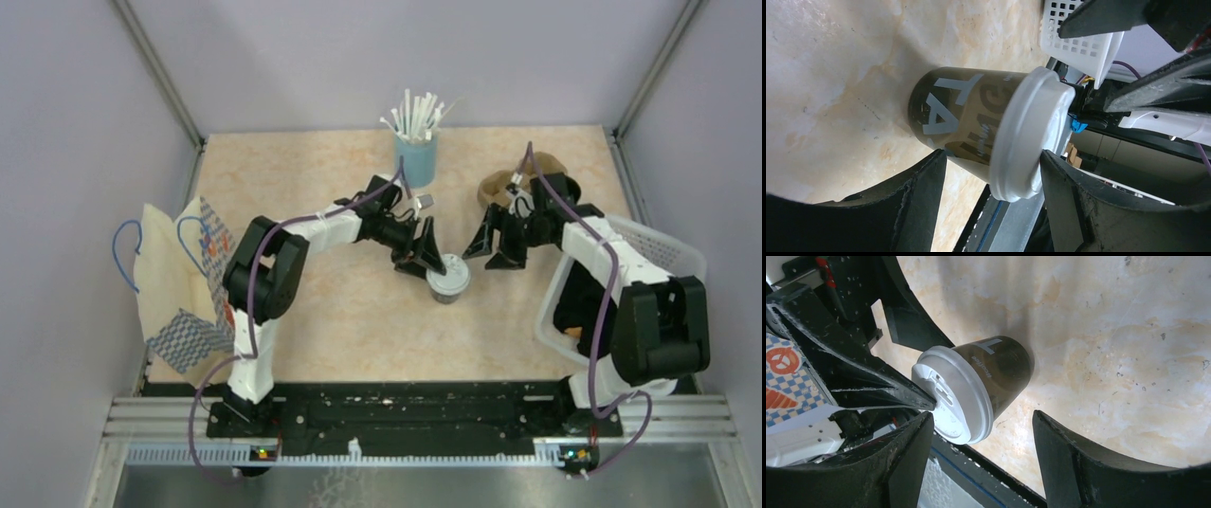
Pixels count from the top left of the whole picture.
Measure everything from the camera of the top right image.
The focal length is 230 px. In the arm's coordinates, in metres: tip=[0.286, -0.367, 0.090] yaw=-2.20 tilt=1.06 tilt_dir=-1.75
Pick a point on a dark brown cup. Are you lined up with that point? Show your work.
Dark brown cup: pixel (949, 113)
Spot straight below the gripper: (914, 127)
Offset right in the image ≈ -0.009 m (measured parallel to the ground, though from here the point appears right of the landing spot)
Offset up in the image ≈ 0.028 m
Image right, in the arm's axes = (cos(yaw), sin(yaw)) = (cos(-2.20), sin(-2.20)) = (-0.589, -0.808)
Image up, in the arm's axes = (-sin(yaw), cos(yaw)) = (0.808, -0.589)
Move = offset right × image right + offset up × image up = -0.009 × (-0.589, -0.808) + 0.028 × (0.808, -0.589) = (0.028, -0.009) m
Goal = tip + move = (0.286, -0.367) + (0.028, -0.009) = (0.314, -0.376) m
Length of the move = √(0.028² + (-0.009)²) = 0.029 m
Lined up (within 0.02 m)? 0.029 ≥ 0.02, so no
